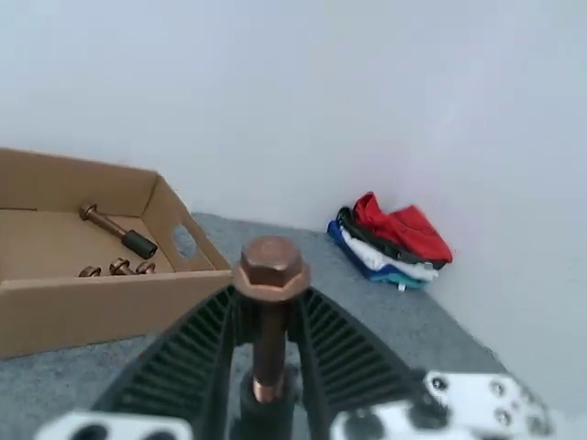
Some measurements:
Report the depth value at the copper bolt at pixel x=270, y=322. Round it.
11cm
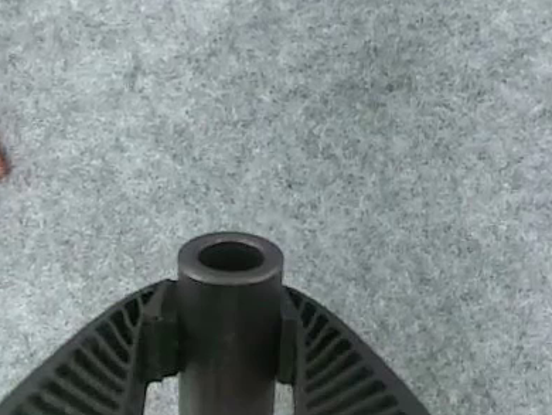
Report the depth value at the sleeve at pixel x=228, y=360. Round it.
12cm
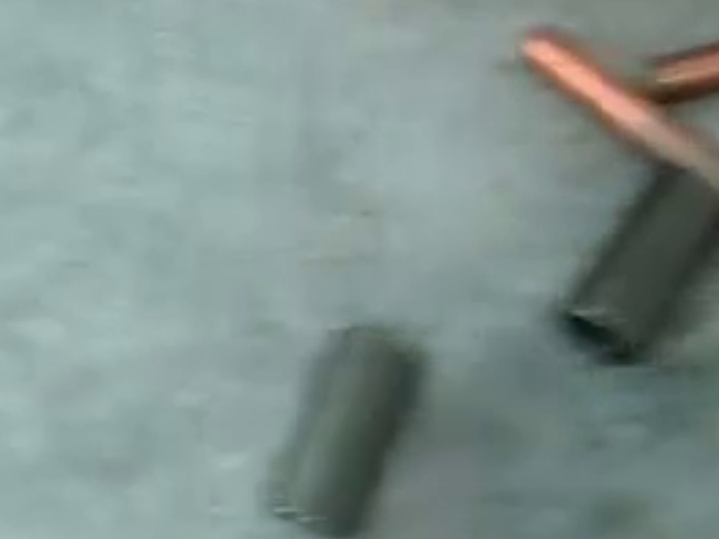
Report the depth value at the lone sleeve at pixel x=347, y=431. Round it.
21cm
